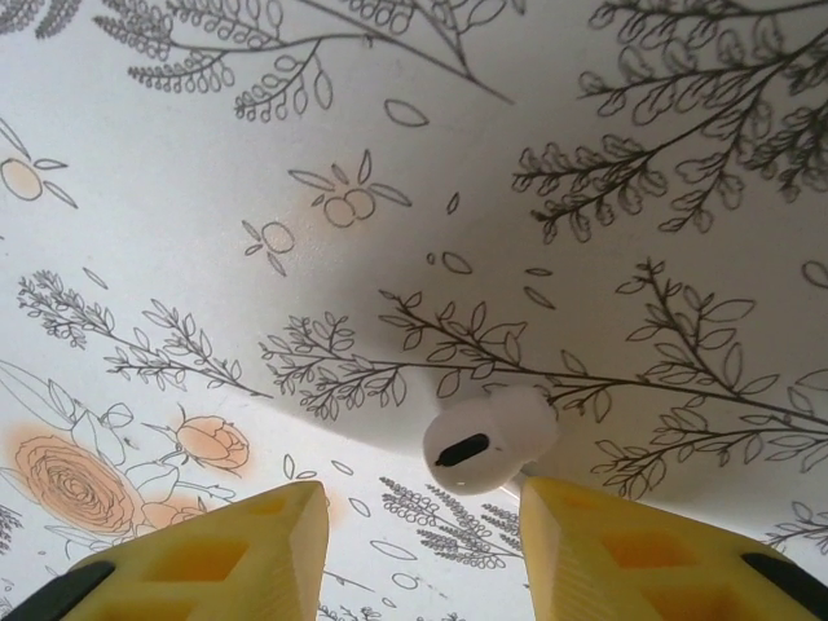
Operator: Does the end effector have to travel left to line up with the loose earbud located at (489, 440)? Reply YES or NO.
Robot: NO.
